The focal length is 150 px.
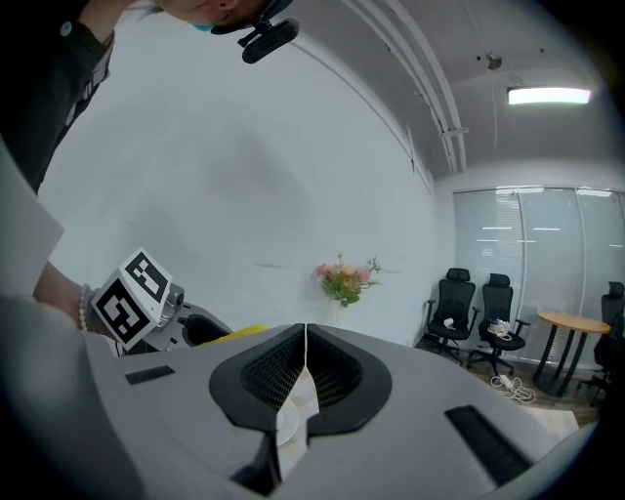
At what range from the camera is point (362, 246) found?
25.36 inches

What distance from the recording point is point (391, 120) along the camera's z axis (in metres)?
0.932

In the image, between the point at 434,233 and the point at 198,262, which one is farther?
the point at 434,233

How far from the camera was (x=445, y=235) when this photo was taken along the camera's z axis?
1.781 meters

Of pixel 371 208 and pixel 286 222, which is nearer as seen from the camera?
pixel 286 222

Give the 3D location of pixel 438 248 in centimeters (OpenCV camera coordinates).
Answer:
(190.3, -1.0, 182.5)

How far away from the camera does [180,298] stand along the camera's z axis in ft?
0.496

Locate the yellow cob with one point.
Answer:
(237, 333)

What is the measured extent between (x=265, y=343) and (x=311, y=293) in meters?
0.414

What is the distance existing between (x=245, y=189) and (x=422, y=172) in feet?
6.624

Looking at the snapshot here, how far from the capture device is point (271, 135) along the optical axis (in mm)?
374

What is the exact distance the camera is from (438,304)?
5.133ft

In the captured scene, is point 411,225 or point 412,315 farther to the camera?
point 412,315

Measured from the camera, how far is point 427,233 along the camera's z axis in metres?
1.431

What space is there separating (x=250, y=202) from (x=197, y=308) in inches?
10.58

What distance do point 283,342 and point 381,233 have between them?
2.573ft

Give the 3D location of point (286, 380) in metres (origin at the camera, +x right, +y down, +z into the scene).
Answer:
(-0.017, 0.086, 0.077)

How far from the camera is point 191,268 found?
27.5 cm
